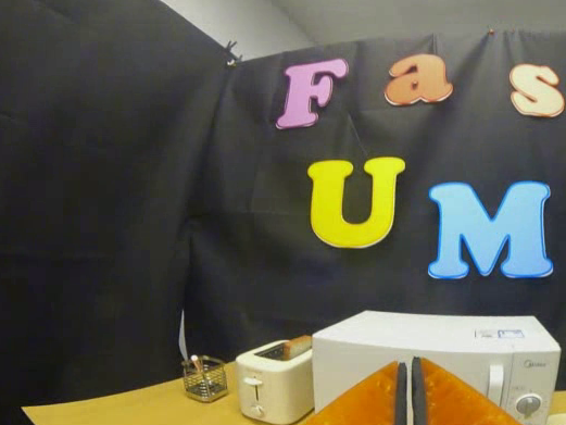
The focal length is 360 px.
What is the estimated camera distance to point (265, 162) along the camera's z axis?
121.3cm

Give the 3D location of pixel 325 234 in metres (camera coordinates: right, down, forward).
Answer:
(0.123, 0.073, 1.043)

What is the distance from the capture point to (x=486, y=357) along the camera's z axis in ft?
1.281

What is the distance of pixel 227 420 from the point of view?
589 mm

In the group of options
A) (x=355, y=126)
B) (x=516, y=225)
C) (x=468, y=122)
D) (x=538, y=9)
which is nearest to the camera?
(x=516, y=225)

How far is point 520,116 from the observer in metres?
0.848

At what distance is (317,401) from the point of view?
0.516 m

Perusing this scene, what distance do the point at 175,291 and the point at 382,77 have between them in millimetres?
1087

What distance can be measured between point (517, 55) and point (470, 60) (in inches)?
6.73

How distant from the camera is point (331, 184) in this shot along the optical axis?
1.077 meters

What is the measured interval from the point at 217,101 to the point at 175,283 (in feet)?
2.630

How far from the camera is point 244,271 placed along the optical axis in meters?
1.139

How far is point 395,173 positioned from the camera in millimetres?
989

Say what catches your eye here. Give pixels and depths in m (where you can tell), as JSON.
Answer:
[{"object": "wire basket", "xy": [205, 379]}, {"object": "microwave", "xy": [440, 353], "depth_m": 0.426}]

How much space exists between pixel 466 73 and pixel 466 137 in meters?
0.287

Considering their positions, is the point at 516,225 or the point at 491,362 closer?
the point at 491,362

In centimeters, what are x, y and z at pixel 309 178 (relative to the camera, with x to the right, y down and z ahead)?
(8.0, -12.1, 112.4)

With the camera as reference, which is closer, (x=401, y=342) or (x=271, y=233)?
(x=401, y=342)
